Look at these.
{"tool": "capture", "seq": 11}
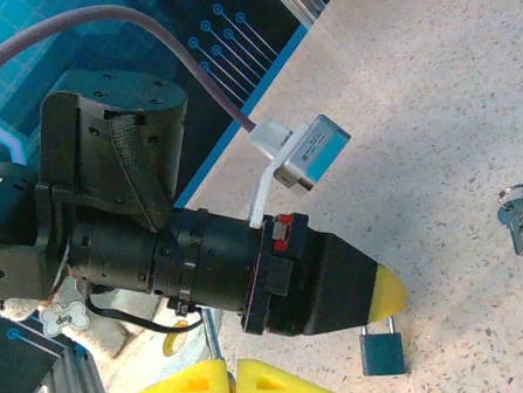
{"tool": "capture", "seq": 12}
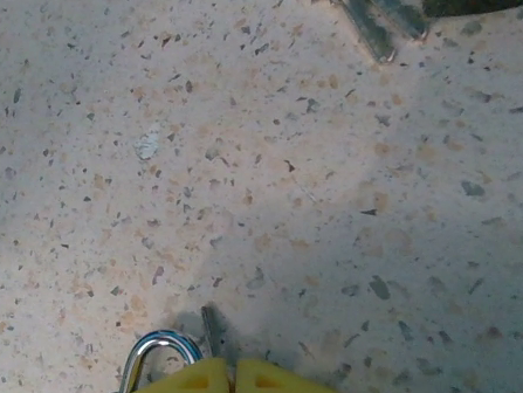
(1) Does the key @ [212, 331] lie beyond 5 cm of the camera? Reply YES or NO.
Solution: YES
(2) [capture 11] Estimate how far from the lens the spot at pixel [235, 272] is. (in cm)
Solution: 25.4 cm
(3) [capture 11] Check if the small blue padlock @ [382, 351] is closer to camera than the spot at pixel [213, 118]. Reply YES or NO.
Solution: YES
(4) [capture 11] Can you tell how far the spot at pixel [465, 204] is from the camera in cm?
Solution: 32.8 cm
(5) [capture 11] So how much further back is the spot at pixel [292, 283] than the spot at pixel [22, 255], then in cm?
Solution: 4.0 cm
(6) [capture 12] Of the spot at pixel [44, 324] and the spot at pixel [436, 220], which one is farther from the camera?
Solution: the spot at pixel [44, 324]
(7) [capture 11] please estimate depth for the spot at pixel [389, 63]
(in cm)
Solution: 52.3 cm
